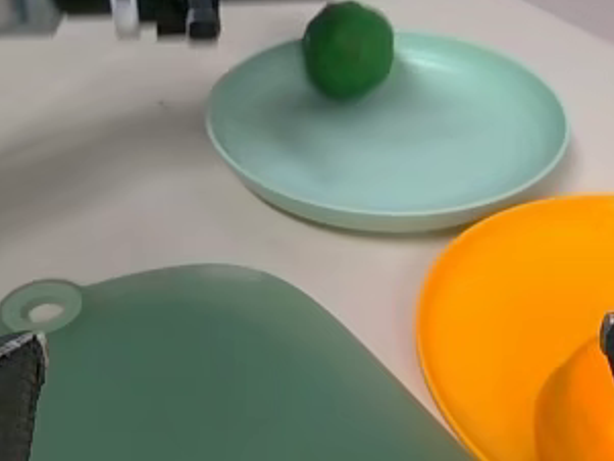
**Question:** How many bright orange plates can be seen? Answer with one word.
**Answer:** One

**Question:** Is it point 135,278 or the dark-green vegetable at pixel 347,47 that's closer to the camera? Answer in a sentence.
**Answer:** Of point 135,278 and the dark-green vegetable at pixel 347,47, the lower depth value goes to point 135,278.

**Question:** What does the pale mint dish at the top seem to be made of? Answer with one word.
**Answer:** Plastic

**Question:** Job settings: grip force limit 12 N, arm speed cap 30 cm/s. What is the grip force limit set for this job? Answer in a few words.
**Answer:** 12 N

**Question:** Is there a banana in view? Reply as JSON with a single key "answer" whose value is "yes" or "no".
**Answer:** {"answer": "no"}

